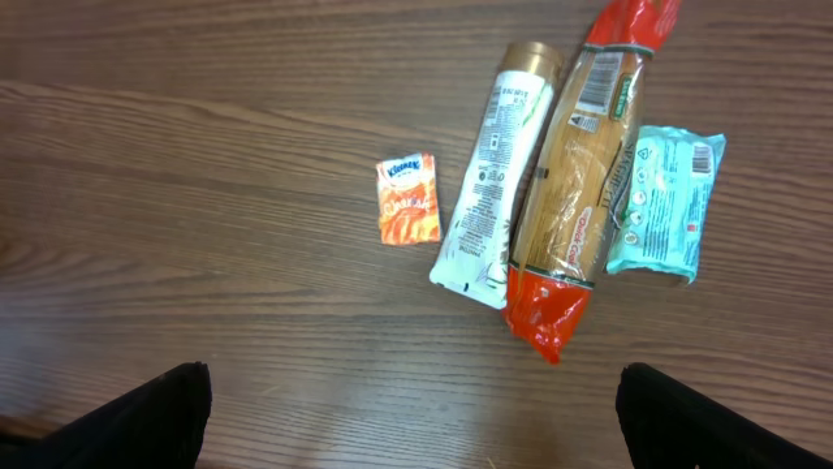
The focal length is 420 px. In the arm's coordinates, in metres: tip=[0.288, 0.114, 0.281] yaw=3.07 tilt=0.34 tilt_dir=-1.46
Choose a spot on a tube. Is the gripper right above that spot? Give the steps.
Tube: pixel (470, 271)
Where the gripper would land: (435, 241)
Gap right in the picture ≈ 0.031 m
Gap up in the picture ≈ -0.021 m
Picture right, in the arm's axes = (cos(yaw), sin(yaw)) = (cos(3.07), sin(3.07)) = (-0.997, 0.072)
Picture up, in the arm's axes = (-sin(yaw), cos(yaw)) = (-0.072, -0.997)
Move = gap right × picture right + gap up × picture up = 0.031 × (-0.997, 0.072) + (-0.021) × (-0.072, -0.997) = (-0.029, 0.023) m
Target = tip + move = (0.288, 0.114) + (-0.029, 0.023) = (0.259, 0.137) m
Distance to move = √((-0.029)² + 0.023²) = 0.037 m
Lined up (within 0.02 m)? 0.037 ≥ 0.02, so no
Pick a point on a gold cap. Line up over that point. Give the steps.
Gold cap: pixel (530, 57)
Where the gripper would land: (435, 241)
Gap right in the picture ≈ 0.073 m
Gap up in the picture ≈ 0.149 m
Picture right, in the arm's axes = (cos(yaw), sin(yaw)) = (cos(3.07), sin(3.07)) = (-0.997, 0.072)
Picture up, in the arm's axes = (-sin(yaw), cos(yaw)) = (-0.072, -0.997)
Move = gap right × picture right + gap up × picture up = 0.073 × (-0.997, 0.072) + 0.149 × (-0.072, -0.997) = (-0.084, -0.143) m
Target = tip + move = (0.288, 0.114) + (-0.084, -0.143) = (0.204, -0.029) m
Distance to move = √((-0.084)² + (-0.143)²) = 0.166 m
Lined up already (within 0.02 m)? 0.166 ≥ 0.02, so no
